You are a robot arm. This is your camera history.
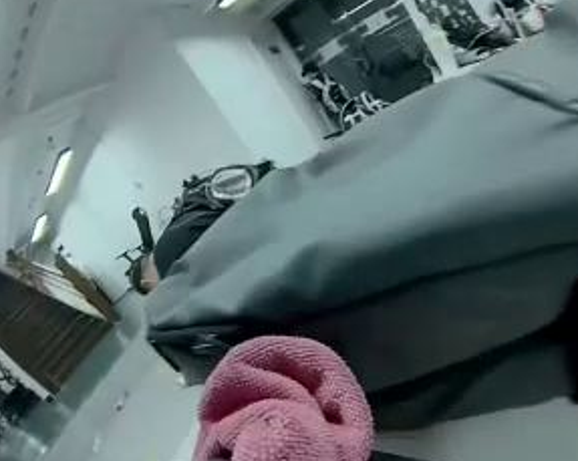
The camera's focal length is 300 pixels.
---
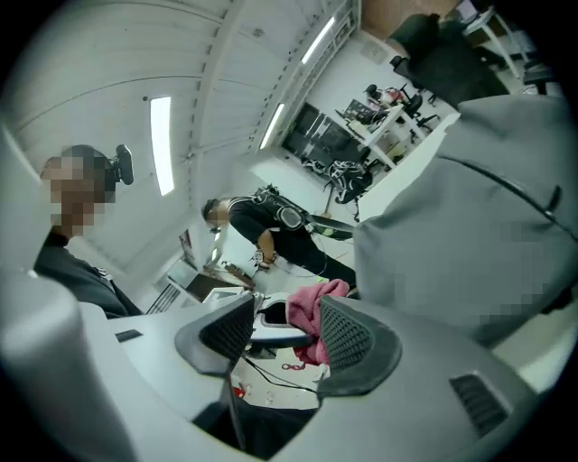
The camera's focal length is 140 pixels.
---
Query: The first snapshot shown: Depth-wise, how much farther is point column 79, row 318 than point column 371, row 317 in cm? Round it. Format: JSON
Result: {"result_cm": 437}
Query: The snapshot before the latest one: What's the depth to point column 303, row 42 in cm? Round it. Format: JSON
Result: {"result_cm": 501}
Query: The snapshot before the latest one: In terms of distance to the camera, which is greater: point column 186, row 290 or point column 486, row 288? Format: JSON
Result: {"result": "point column 186, row 290"}
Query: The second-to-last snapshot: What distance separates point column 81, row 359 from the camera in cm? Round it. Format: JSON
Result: {"result_cm": 377}
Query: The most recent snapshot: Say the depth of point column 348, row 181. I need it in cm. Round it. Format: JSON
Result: {"result_cm": 165}
